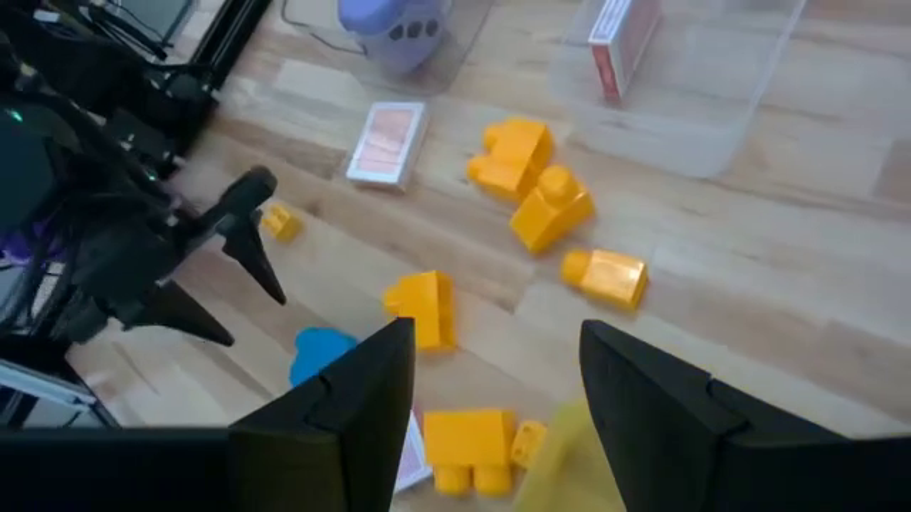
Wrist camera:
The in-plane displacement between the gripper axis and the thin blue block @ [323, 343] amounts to 0.130 meters left and 0.163 meters down.
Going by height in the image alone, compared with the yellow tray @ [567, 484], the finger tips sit higher.
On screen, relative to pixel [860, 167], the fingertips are lower.
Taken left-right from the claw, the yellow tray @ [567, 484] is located 0.068 meters right.
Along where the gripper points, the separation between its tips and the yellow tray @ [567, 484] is 0.156 meters.
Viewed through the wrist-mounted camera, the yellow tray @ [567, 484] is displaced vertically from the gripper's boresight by 0.212 meters down.
